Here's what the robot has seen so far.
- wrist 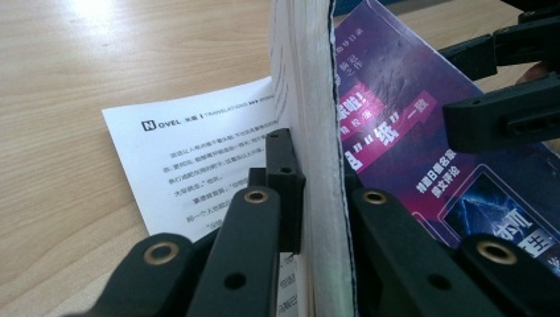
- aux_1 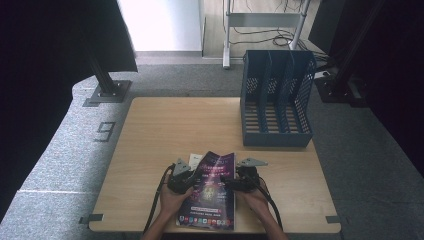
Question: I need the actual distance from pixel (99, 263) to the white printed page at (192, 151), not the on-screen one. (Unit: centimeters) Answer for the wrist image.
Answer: Approx. 6.4cm

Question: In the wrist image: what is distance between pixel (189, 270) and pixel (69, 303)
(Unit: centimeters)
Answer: Approx. 7.5cm

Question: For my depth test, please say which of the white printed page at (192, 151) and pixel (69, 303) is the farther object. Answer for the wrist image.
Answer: The white printed page at (192, 151)

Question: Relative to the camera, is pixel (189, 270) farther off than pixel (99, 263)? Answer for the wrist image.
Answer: No

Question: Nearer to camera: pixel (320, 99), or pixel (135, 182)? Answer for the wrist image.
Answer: Pixel (320, 99)

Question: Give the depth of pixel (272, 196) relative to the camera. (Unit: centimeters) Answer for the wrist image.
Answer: Approx. 7.8cm

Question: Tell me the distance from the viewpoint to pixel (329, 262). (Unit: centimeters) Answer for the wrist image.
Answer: Approx. 7.1cm

